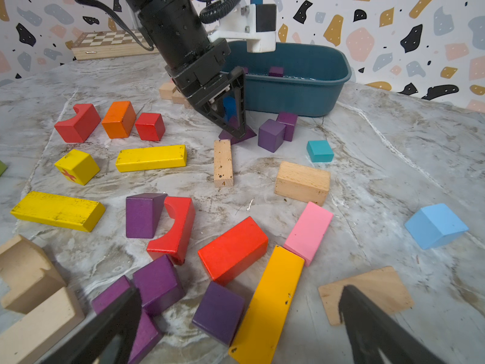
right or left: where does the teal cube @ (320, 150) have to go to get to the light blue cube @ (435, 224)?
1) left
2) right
2
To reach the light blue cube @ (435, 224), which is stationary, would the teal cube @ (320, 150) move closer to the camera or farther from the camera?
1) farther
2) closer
2
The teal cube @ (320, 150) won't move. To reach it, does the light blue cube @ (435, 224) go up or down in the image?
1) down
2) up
2
